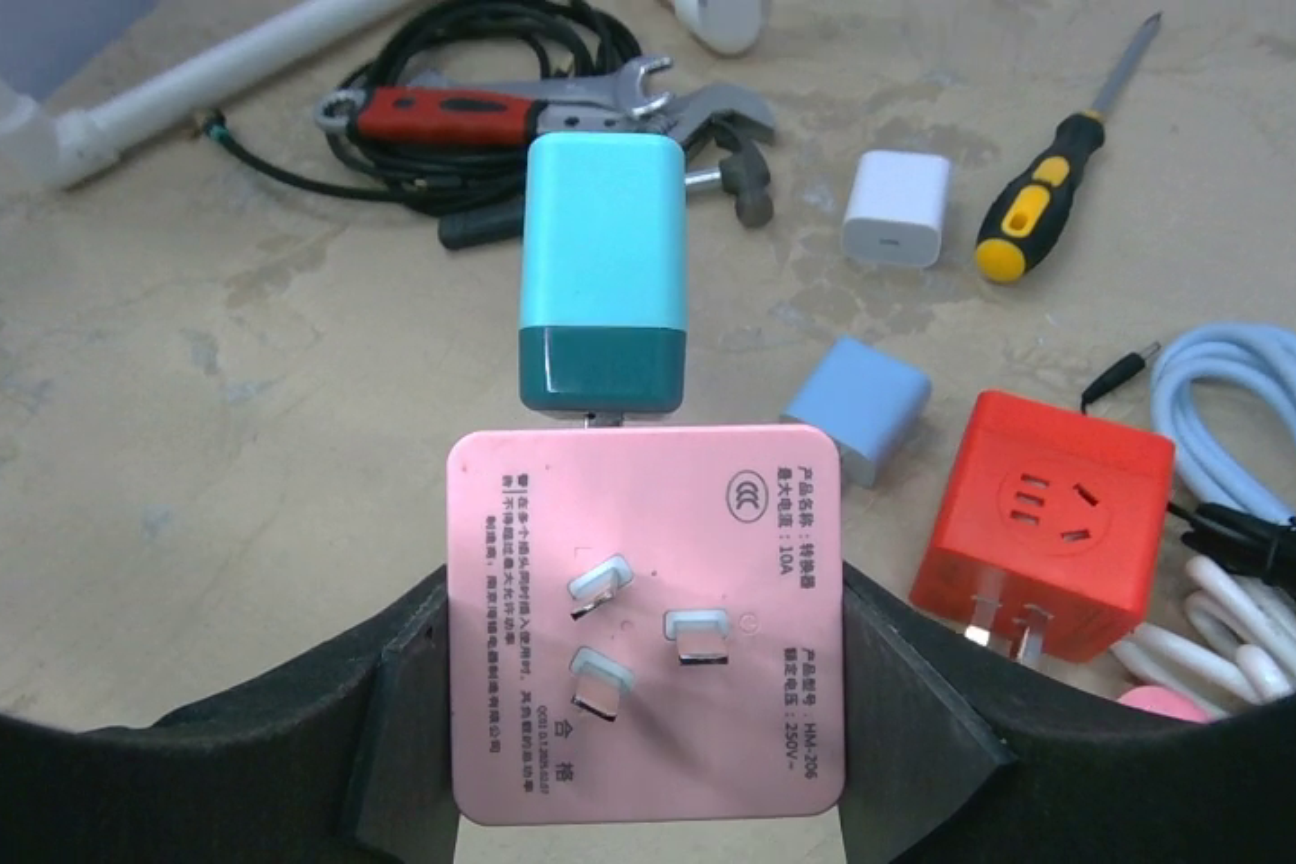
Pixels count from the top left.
To set a block down between the red cube socket and the light blue charger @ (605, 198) in the image, which side of the light blue charger should it go on, left or right?
(a) left
(b) right
b
Would tapping the red cube socket from the right move it closer to the middle of the image?
(a) yes
(b) no
a
Discarding the one that sits higher in the picture, which of the light blue charger or the red cube socket is kept?
(a) the red cube socket
(b) the light blue charger
a
